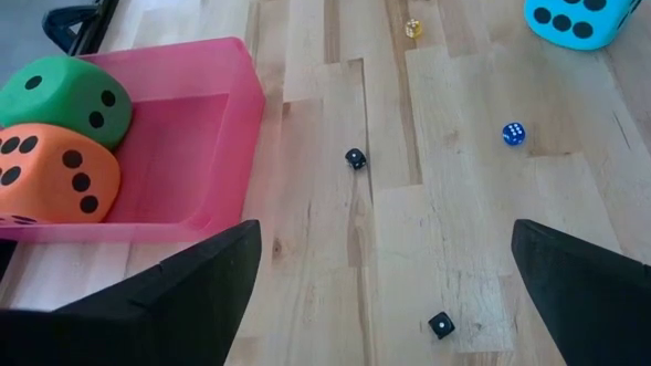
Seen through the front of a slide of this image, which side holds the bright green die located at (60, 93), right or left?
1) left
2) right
1
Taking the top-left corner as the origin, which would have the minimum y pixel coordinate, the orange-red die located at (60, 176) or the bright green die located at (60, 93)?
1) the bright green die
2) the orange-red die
1
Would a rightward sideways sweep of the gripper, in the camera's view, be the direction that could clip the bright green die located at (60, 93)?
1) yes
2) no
2
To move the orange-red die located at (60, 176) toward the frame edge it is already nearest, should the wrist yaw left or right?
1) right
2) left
1
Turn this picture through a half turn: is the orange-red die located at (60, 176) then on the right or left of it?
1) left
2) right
2
